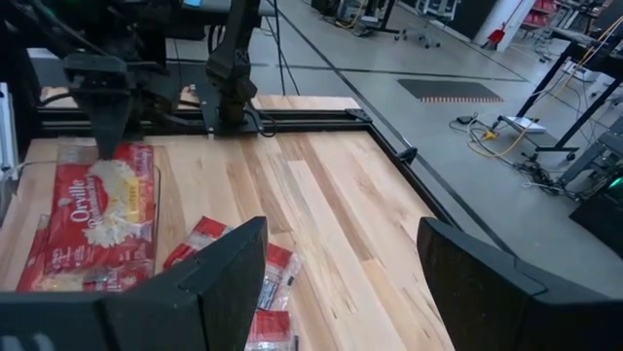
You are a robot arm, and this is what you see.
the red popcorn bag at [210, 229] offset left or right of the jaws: Left: 17.5 centimeters
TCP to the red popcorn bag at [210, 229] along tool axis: 33.5 centimeters
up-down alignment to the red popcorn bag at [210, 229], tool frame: Down: 19.4 centimeters
